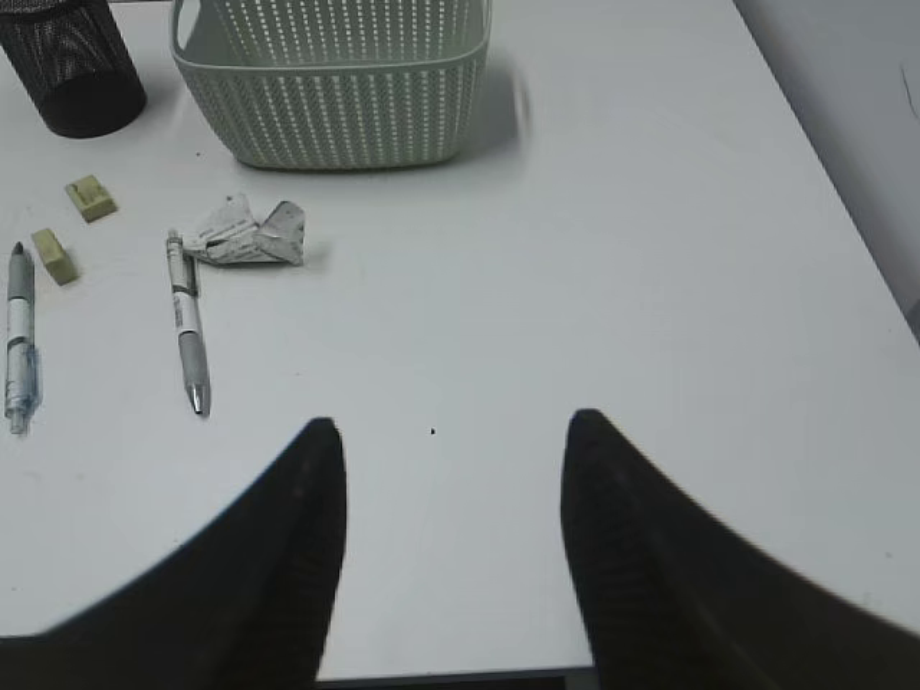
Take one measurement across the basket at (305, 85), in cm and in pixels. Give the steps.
Physical span ~ 18.5 cm
Opposite edges: (187, 84), (479, 84)
Span in pixels = 479 - 187 = 292 px
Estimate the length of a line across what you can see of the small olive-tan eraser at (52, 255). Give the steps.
Physical span ~ 3.7 cm
Opposite edges: (36, 231), (70, 281)
Span in pixels = sqrt((70 - 36)**2 + (281 - 231)**2) = 60 px
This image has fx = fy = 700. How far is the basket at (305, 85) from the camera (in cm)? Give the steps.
Depth = focal length * physical span / span in pixels = 700 * 18.5 / 292 = 44.3 cm
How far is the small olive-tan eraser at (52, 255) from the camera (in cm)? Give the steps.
Depth = focal length * physical span / span in pixels = 700 * 3.7 / 60 = 43.2 cm
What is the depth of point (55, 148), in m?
0.530
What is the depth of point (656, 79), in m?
0.564
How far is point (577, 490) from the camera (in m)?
0.109
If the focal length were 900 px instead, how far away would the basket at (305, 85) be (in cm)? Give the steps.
Depth = focal length * physical span / span in pixels = 900 * 18.5 / 292 = 57.0 cm
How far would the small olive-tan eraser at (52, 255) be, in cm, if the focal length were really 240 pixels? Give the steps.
Depth = focal length * physical span / span in pixels = 240 * 3.7 / 60 = 14.8 cm
